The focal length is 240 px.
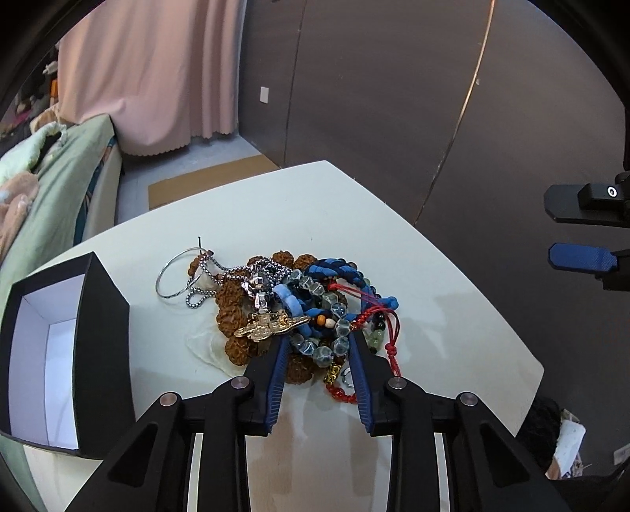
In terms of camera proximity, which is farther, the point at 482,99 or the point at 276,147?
the point at 276,147

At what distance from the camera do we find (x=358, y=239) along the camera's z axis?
0.211 meters

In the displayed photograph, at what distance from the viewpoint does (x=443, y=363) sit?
0.145m

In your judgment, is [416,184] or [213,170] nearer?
[416,184]

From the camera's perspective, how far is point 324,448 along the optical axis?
10.7 centimetres

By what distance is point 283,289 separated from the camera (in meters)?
0.132

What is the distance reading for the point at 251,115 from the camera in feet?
3.794

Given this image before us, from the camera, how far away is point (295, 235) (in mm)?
206

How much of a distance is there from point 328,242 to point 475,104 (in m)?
0.473

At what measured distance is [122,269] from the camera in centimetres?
15.8

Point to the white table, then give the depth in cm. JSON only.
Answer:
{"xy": [433, 284], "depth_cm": 18.7}

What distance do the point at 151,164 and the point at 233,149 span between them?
523 millimetres

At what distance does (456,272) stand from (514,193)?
351mm

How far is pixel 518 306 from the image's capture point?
41.4cm

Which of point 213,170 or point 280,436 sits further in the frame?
point 213,170

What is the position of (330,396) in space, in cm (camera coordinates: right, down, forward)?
(0.8, 7.1, 12.7)

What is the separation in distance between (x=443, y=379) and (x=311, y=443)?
96 millimetres

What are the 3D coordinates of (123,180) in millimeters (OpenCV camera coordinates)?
(-1094, -529, 968)
